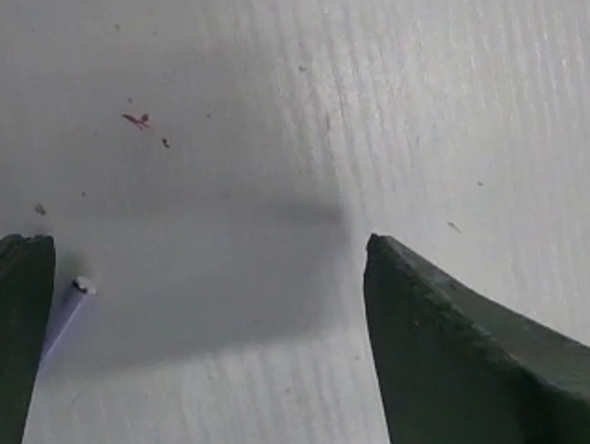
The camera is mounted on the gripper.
The spot at 353,277 farther than the spot at 566,391 by? Roughly is fine. -> Estimated 0.09 m.
what is distance of the spot at 121,357 to the camera
Roughly is fine. -> It's 0.16 m away.
does the camera sit more than 0.091 m from the spot at 390,326
Answer yes or no. -> Yes
Is the distance from the camera to the spot at 190,153 greater than the distance to the spot at 429,300? Answer yes or no. -> Yes
